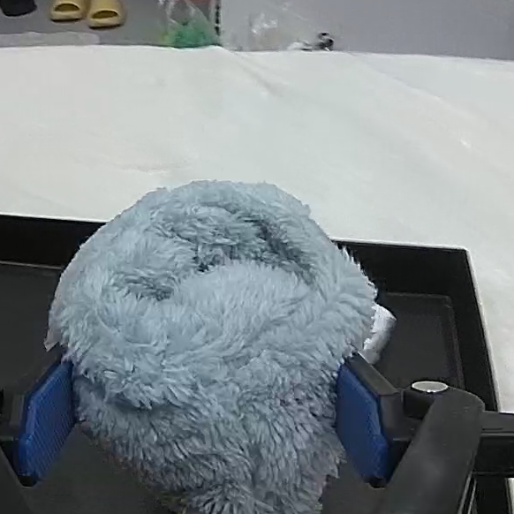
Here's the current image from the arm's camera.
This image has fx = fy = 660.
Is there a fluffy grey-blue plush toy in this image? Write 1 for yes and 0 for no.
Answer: 1
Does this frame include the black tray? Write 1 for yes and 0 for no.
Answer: 1
